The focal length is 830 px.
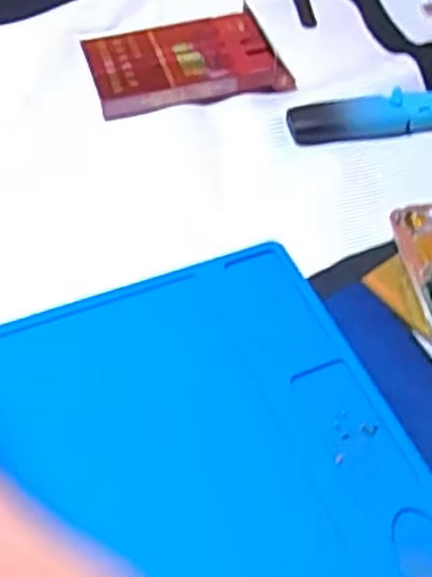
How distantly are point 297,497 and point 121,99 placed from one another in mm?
224

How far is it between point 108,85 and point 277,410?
0.199 m

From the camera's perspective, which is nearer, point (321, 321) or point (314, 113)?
point (321, 321)

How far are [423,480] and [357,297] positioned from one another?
87 millimetres

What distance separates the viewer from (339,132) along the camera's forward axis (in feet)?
1.389

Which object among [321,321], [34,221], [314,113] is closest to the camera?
[321,321]

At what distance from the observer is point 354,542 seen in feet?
0.962

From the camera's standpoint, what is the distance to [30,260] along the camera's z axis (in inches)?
19.85

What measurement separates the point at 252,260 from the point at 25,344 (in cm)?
10.2

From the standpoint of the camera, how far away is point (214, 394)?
33.1cm

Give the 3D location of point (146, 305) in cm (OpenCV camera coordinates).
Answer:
(-2.9, 0.7, 35.2)

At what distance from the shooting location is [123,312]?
350 millimetres

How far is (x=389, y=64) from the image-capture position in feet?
1.514

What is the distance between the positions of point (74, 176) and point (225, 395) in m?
0.208

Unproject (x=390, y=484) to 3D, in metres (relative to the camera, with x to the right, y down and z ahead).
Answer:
(0.064, 0.071, 0.305)

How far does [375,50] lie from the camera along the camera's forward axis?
475 millimetres

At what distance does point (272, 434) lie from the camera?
32.0 centimetres

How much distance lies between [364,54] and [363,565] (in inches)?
11.68

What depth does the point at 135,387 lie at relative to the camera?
33.6cm

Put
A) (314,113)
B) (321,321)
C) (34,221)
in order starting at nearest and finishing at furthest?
(321,321) < (314,113) < (34,221)

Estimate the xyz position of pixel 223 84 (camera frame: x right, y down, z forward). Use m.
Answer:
(0.004, -0.108, 0.434)

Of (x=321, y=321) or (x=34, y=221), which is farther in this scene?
(x=34, y=221)
